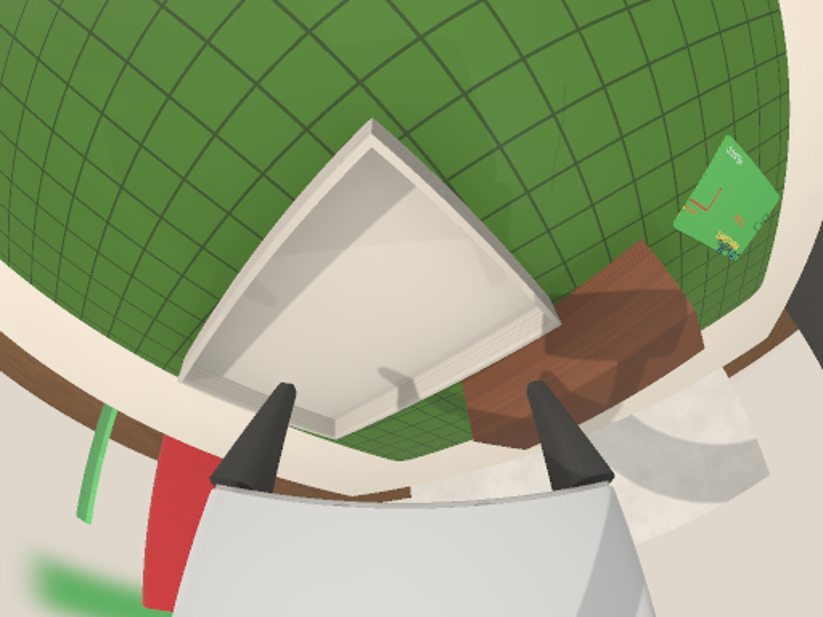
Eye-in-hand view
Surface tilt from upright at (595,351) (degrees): 0
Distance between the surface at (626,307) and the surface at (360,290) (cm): 11.3
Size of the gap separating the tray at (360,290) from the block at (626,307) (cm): 0.7
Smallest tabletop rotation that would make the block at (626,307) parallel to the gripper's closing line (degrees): 50
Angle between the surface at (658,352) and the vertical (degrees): 90
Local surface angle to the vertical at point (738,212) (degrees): 90
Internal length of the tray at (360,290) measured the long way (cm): 16.0
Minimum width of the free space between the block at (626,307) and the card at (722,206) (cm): 1.8
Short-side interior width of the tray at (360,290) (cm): 10.8
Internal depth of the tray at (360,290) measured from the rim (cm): 1.4
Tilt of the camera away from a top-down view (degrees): 48
